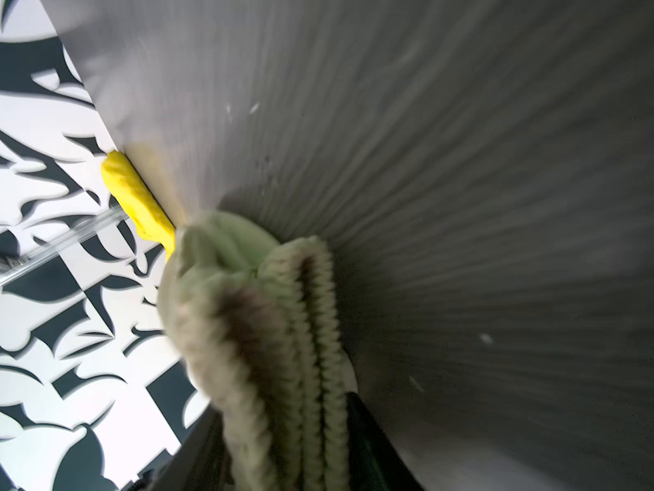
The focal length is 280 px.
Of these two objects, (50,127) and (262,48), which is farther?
(50,127)

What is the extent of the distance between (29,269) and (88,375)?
339mm

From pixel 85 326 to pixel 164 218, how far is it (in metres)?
0.535

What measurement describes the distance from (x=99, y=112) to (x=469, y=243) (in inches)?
24.77

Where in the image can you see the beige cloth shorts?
(251, 339)

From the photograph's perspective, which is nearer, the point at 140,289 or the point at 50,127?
the point at 50,127

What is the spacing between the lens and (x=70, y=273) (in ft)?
2.375

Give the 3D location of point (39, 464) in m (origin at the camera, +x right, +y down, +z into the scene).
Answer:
(-0.749, 0.537, 0.610)

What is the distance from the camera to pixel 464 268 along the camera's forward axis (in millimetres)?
56

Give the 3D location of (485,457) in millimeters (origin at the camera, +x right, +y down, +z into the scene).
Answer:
(46, 58, 88)

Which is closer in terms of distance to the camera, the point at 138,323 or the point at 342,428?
the point at 342,428

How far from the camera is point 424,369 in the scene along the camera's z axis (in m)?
0.087

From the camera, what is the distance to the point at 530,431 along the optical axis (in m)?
0.067

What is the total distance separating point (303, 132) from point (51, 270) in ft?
3.400

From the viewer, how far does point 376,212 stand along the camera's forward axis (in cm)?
6.4

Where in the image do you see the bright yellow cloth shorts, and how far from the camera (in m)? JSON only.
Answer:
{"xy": [135, 199], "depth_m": 0.467}

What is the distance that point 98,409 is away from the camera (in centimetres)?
68.5

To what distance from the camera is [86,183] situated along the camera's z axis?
627 millimetres

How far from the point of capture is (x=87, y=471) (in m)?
0.645
